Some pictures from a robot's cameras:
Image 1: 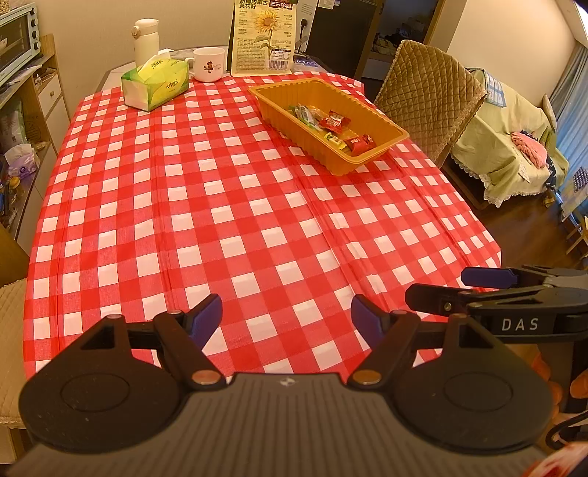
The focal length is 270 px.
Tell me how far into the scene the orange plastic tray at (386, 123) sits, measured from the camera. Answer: 51.7 cm
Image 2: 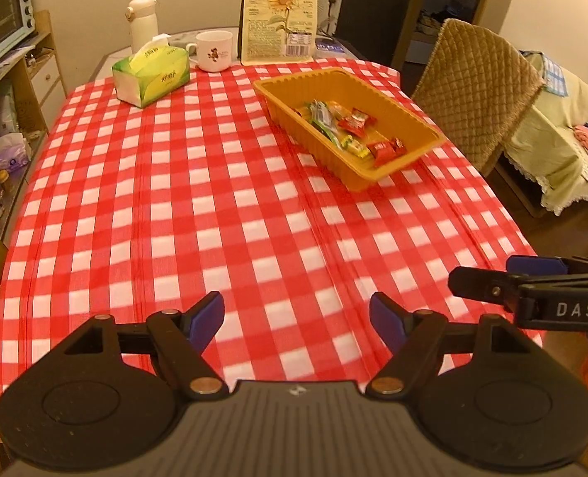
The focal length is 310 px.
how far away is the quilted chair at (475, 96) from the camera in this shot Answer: 82.4 cm
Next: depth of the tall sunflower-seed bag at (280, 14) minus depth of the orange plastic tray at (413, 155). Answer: 19.7 cm
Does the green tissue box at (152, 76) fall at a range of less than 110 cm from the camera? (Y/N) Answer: Y
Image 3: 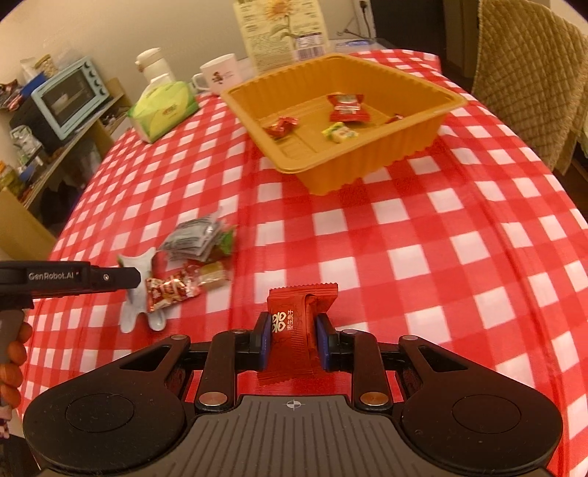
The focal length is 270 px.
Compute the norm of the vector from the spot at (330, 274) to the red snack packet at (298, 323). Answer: 8.9 cm
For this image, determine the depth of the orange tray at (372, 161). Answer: 25.0 cm
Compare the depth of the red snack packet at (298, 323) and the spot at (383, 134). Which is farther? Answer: the spot at (383, 134)
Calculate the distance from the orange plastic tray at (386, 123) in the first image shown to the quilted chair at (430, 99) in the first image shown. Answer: 59.6 cm
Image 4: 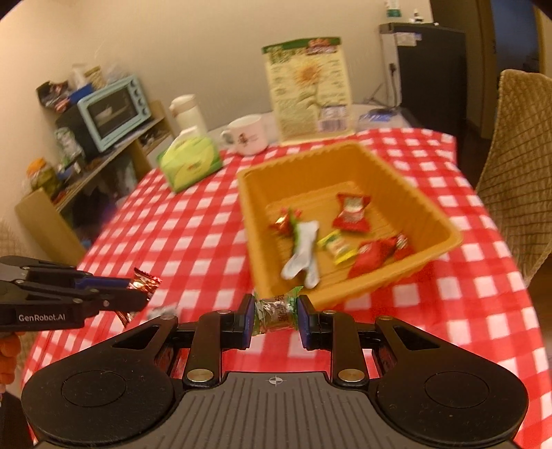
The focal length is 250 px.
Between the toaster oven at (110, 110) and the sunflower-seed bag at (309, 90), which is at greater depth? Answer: the toaster oven
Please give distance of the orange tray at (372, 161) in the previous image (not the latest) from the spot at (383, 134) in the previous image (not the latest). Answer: 4.9 cm
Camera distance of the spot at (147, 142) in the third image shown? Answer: 51.5 cm
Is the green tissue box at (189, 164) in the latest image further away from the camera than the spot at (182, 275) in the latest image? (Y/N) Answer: Y
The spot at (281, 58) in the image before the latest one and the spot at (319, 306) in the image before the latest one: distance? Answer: 60.6 cm
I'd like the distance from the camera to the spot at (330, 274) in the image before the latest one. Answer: 21.5 cm
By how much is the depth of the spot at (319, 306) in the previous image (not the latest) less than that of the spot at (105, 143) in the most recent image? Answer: 84.2 cm
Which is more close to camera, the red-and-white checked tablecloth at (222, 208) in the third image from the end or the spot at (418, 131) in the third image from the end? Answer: the red-and-white checked tablecloth at (222, 208) in the third image from the end
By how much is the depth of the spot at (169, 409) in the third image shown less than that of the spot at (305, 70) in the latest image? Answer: 47.2 cm
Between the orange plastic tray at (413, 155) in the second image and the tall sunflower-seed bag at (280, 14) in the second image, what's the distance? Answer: 50.7 cm
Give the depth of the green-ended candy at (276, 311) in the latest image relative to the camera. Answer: 13.0 cm
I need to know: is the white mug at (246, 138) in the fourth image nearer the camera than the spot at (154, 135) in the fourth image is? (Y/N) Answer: Y
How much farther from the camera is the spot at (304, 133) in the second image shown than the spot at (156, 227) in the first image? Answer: 9.8 cm
